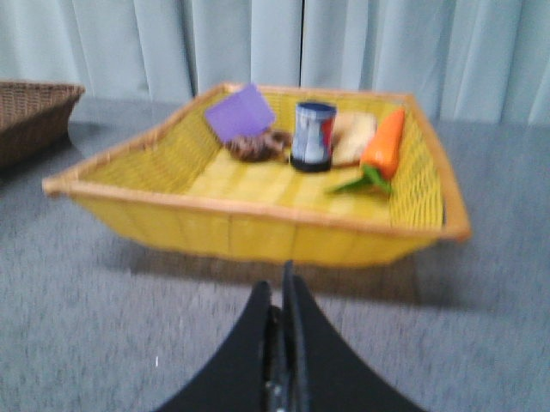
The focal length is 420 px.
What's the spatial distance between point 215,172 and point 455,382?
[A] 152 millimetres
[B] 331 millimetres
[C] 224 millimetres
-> B
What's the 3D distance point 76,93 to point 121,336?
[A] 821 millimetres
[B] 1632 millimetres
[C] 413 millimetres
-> C
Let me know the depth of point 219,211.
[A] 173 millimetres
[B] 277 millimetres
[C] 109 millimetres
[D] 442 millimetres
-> B
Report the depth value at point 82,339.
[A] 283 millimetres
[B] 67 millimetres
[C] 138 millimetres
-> A
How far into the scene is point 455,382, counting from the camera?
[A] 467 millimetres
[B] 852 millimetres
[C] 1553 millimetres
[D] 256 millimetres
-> D
